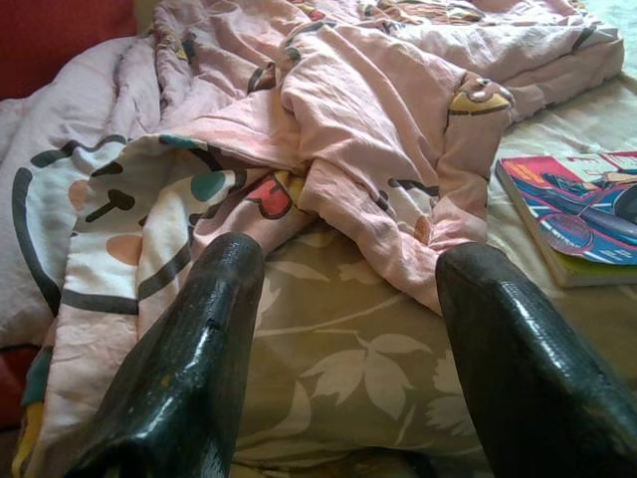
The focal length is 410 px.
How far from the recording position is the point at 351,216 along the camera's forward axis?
282 mm

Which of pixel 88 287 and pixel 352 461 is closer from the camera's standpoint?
pixel 88 287

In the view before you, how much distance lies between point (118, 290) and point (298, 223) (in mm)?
137

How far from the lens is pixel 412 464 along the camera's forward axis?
32.1cm

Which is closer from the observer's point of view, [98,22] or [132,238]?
[132,238]

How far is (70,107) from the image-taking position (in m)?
0.37

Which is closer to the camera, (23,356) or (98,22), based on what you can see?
(23,356)

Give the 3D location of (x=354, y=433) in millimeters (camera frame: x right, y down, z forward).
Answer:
(27, 146, 295)

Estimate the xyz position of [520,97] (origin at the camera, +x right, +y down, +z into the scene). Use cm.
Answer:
(22.7, -15.8, 44.2)

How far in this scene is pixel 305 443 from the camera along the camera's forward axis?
0.30m

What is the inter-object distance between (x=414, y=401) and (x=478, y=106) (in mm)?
244

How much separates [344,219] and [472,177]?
0.443 ft

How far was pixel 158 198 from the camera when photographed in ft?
0.99

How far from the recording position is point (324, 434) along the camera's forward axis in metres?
0.29

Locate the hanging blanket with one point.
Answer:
(327, 128)

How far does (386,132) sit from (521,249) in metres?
0.14

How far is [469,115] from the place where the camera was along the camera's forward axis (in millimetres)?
337

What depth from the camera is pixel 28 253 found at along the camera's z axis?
269mm
